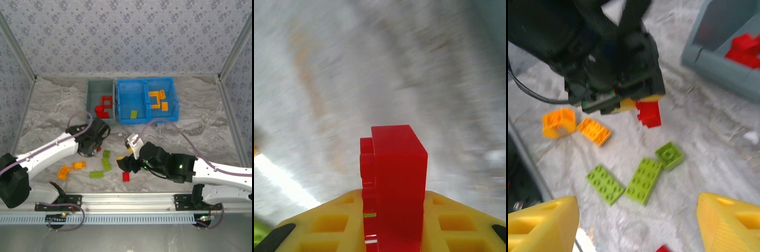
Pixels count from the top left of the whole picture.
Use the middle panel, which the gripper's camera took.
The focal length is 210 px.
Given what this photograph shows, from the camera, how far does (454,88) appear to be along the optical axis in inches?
7.49

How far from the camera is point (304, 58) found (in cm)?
15.7

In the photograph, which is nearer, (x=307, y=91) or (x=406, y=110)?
(x=307, y=91)

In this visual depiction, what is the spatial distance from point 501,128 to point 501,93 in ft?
0.12

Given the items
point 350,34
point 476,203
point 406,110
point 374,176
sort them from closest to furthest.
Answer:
point 374,176
point 350,34
point 406,110
point 476,203

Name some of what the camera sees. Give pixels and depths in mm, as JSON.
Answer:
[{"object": "red lego", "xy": [395, 178], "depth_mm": 69}]

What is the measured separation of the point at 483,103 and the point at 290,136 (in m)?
0.18

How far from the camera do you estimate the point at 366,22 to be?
0.16 meters

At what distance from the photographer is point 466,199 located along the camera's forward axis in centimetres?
21.8

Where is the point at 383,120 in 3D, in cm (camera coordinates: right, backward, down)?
(0.4, -18.0, -0.5)

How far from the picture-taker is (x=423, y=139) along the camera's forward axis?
0.19m

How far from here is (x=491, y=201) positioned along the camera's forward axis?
22.7 cm

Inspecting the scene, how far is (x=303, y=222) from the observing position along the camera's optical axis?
0.07m

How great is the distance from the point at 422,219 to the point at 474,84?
6.54 inches

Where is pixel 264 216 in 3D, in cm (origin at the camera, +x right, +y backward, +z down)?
(-9.4, -17.2, 7.4)

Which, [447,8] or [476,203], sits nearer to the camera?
[447,8]

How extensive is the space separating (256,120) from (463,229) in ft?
0.51

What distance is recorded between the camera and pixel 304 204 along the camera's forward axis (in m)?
0.18
